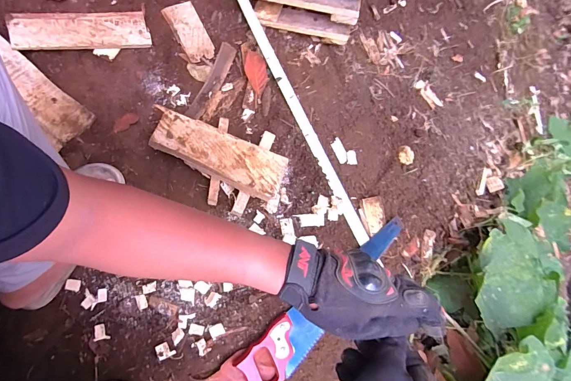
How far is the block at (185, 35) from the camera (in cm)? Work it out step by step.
Endpoints: (175, 4), (207, 60)
Actual size ≈ 15.7 cm
Apparent size = √((207 − 175)² + (60 − 4)²) = 64 px
Focal length ≈ 330 px
Depth = focal length × actual size ÷ apparent size = 330 × 15.7 ÷ 64 = 81.0 cm
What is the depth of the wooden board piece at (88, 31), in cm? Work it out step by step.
Endpoints: (8, 33), (149, 31)
Actual size ≈ 31.8 cm
Apparent size = √((149 − 8)² + (33 − 31)²) = 141 px
Depth = focal length × actual size ÷ apparent size = 330 × 31.8 ÷ 141 = 74.4 cm
